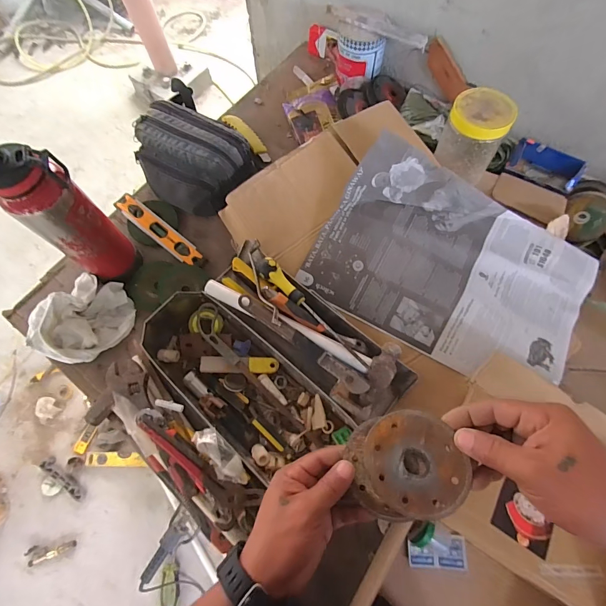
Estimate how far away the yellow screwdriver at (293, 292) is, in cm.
55.2
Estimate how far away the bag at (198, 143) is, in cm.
68.4
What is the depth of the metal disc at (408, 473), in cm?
32.6
